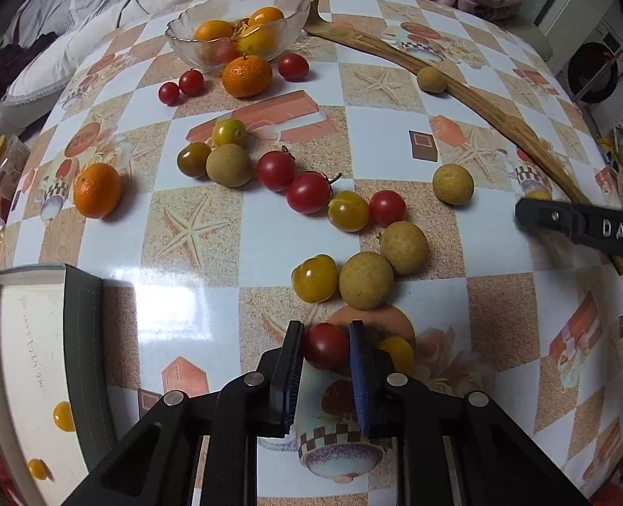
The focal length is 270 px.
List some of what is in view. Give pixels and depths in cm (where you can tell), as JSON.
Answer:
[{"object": "red tomato", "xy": [326, 345], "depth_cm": 11.1}, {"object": "yellow tomato", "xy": [397, 352]}]

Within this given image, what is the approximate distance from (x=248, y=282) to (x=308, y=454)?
0.10 metres

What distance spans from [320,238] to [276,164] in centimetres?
4.7

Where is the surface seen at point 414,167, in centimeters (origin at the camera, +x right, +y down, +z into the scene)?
(6.7, -5.7, 16.1)

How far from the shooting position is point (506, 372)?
0.12 metres

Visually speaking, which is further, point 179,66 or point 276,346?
point 179,66

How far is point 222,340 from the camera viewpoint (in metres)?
0.13

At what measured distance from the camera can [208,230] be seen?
0.481 feet

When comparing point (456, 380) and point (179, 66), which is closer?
point (456, 380)

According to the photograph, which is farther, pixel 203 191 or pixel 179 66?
pixel 179 66

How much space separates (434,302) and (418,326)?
0.056 ft

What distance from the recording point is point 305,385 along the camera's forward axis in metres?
0.12

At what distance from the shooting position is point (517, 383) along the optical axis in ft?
0.40

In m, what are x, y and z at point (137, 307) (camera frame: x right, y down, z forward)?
(-0.105, 0.032, 0.133)

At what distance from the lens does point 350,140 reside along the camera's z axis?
0.17 m

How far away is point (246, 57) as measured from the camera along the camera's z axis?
152 millimetres

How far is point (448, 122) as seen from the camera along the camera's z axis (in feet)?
0.57

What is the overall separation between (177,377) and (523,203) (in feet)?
0.78
